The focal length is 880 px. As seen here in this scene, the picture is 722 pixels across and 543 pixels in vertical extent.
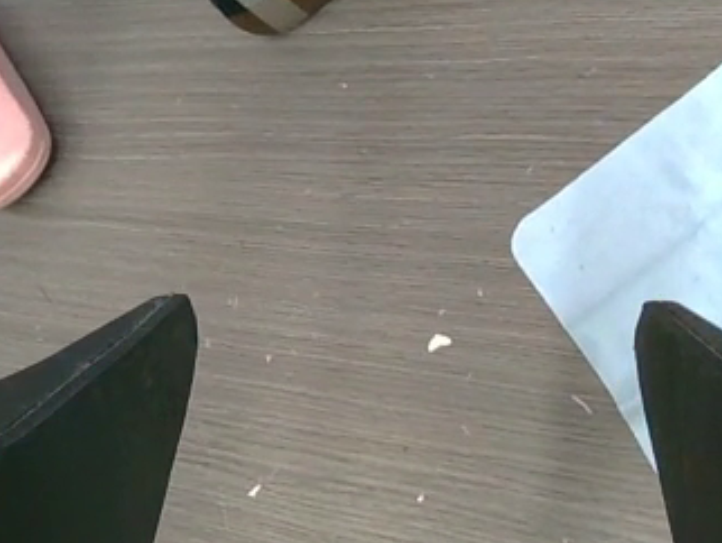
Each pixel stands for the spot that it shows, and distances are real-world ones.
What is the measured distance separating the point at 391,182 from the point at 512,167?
0.185ft

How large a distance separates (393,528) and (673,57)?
0.223m

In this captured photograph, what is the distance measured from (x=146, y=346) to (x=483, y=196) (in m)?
0.259

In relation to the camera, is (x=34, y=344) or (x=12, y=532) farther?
(x=34, y=344)

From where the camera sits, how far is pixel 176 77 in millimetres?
462

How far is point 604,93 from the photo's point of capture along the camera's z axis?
1.169 ft

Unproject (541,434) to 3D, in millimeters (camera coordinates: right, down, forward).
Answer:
(71, 63, 345)

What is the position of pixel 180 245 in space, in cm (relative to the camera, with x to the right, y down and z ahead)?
(-8.8, -1.3, 44.1)

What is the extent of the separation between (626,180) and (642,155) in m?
0.012

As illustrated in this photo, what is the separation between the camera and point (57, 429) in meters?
0.101

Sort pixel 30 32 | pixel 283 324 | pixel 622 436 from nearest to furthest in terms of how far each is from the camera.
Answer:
pixel 622 436 → pixel 283 324 → pixel 30 32

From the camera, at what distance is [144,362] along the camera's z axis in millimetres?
131

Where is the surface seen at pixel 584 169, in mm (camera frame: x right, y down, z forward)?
(92, -42, 355)

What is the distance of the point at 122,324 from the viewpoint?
0.134 meters

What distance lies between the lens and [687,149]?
33.7 cm

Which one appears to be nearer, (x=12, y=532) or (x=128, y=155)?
(x=12, y=532)

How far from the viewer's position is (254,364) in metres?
0.409

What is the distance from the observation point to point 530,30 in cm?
37.6

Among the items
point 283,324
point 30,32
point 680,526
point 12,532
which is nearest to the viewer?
point 12,532

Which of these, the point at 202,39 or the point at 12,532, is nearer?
the point at 12,532

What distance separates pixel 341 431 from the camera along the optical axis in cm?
38.4

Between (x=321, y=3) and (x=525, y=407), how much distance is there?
212 millimetres

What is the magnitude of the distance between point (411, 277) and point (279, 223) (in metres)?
0.074
